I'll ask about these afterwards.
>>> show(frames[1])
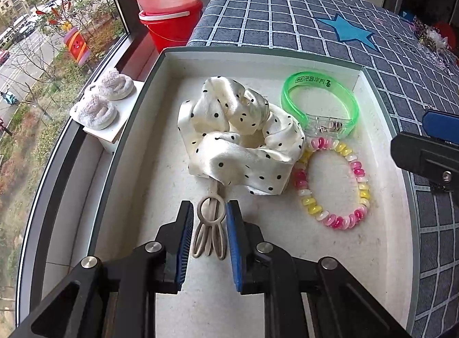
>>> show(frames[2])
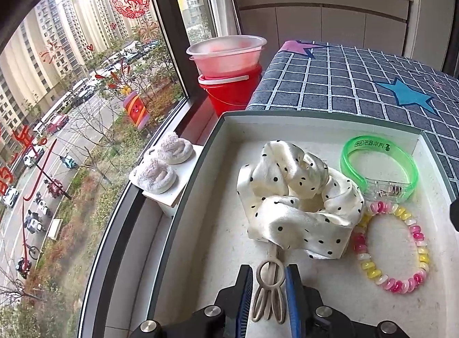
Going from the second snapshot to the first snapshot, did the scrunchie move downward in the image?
no
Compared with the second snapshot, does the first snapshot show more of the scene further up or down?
down
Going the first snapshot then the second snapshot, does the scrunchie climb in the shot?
no
